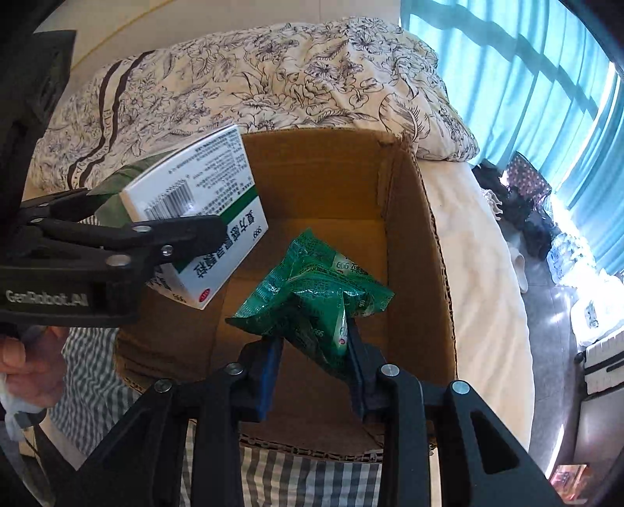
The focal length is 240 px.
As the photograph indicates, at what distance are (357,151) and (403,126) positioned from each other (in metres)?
0.143

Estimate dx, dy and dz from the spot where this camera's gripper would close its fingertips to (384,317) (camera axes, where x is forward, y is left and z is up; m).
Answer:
(0.139, -0.084, -0.028)

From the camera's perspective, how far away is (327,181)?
11.07 inches

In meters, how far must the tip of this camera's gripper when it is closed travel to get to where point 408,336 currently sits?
0.104

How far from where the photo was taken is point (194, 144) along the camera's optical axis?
0.307 ft

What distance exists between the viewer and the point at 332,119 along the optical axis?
343mm

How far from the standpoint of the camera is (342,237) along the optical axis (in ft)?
1.070

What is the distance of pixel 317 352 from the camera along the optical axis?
9.8 centimetres

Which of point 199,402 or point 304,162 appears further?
point 304,162

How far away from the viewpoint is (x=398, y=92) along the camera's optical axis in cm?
32.4

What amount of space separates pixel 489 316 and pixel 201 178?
0.343 meters

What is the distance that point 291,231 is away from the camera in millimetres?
340

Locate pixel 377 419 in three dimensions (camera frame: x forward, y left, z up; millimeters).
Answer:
(63, -21, -51)

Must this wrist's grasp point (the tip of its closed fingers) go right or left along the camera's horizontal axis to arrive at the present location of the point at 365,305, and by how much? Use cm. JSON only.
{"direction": "right", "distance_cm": 2.5}

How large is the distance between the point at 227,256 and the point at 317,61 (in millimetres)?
468

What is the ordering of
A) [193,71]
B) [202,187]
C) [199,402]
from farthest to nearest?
[193,71]
[202,187]
[199,402]

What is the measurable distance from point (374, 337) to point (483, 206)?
0.325 m

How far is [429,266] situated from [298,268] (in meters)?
0.094

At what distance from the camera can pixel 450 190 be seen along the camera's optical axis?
1.216 feet

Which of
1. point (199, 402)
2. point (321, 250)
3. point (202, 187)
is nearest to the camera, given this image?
point (199, 402)

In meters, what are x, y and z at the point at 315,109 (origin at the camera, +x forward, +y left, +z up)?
(0.358, -0.006, 0.263)

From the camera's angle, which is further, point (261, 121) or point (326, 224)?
point (261, 121)

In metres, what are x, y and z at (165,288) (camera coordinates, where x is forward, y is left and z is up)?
(0.114, 0.080, -0.015)

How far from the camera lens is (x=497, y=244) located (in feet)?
1.014

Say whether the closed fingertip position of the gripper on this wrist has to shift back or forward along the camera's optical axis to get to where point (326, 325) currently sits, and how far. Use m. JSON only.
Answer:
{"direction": "back", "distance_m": 0.037}

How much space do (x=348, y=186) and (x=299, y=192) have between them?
6.3 centimetres
